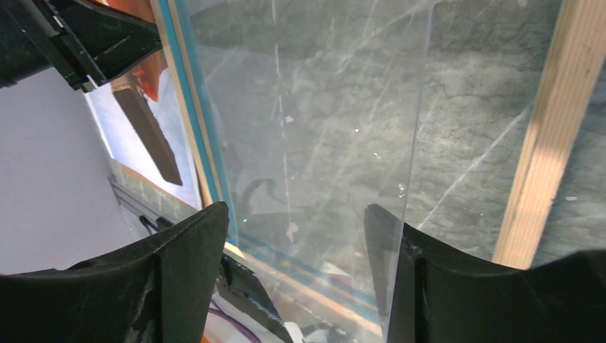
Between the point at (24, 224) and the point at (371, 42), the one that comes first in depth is the point at (371, 42).
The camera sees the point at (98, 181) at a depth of 66.8 centimeters.
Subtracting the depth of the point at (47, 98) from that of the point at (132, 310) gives -48.5 centimeters.
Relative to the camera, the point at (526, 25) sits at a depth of 15.0 centimeters.
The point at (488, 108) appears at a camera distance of 17.6 centimeters.
